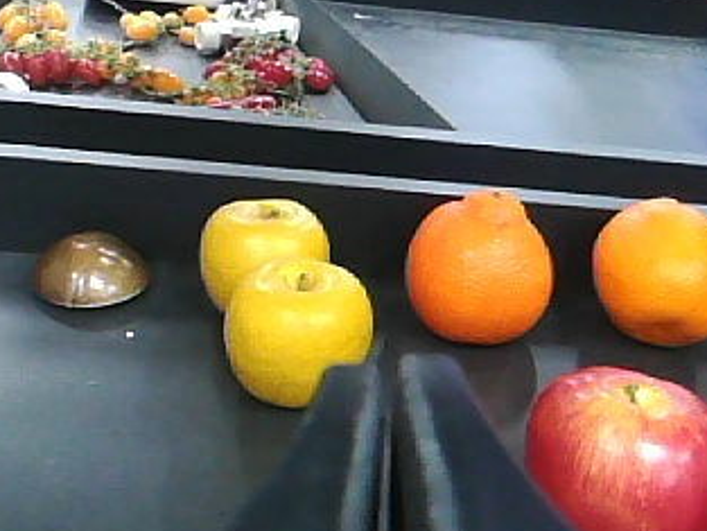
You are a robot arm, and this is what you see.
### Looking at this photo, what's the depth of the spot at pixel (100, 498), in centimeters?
It's roughly 54.1 centimeters from the lens.

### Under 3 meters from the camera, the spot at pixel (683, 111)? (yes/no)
yes

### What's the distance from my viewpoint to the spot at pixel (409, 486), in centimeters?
Maybe 9.8 centimeters.

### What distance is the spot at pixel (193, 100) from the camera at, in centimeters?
Somewhere near 102.5 centimeters.

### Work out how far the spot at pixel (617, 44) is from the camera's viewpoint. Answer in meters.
The spot at pixel (617, 44) sits about 1.497 meters away.

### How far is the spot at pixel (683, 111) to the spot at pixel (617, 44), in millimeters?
roughly 289 millimeters

